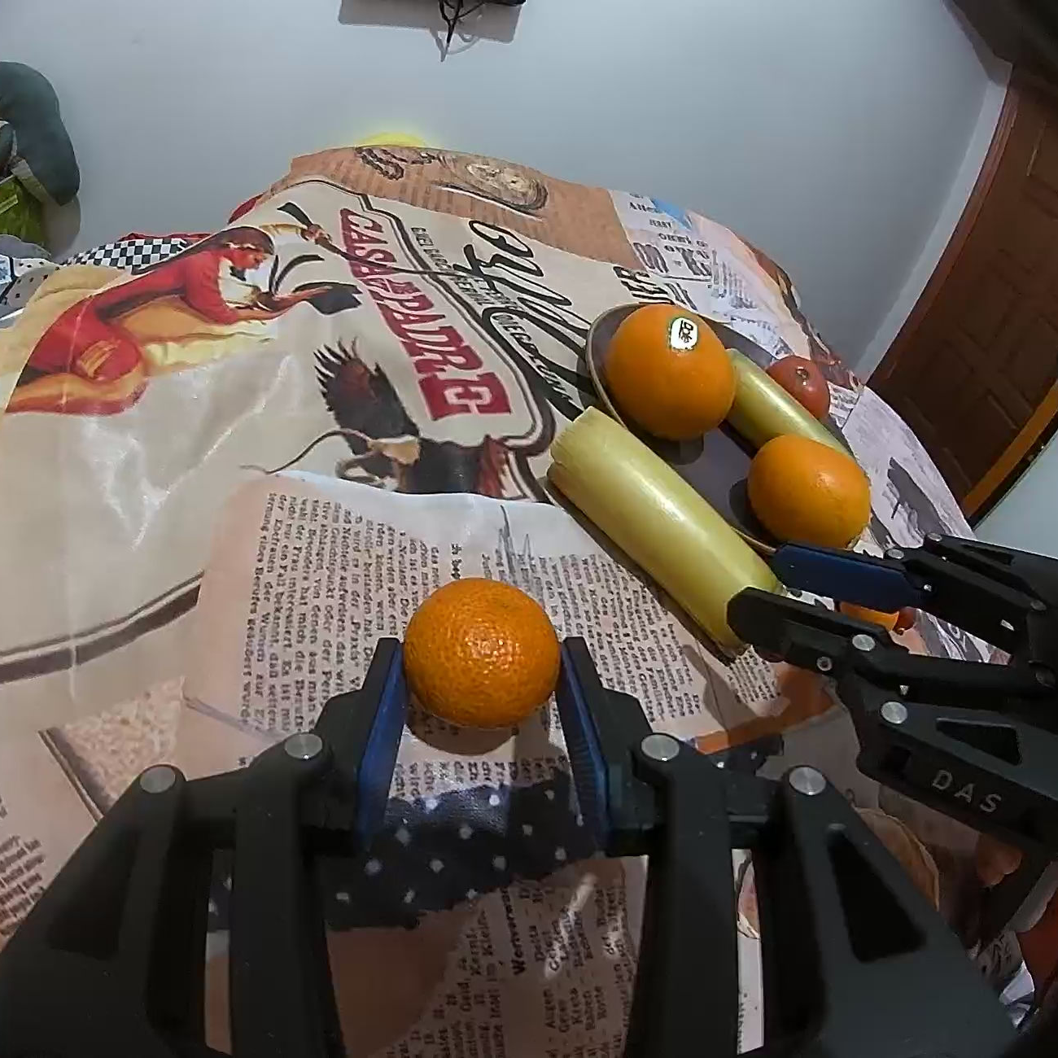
Q1. gripper aperture needed for the small mandarin?
A1. 3.5 cm

Q2. Find the distance between the small mandarin and the camera.
A2. 9.9 cm

Q3. Estimate depth: the printed tablecloth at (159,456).
A3. 16.2 cm

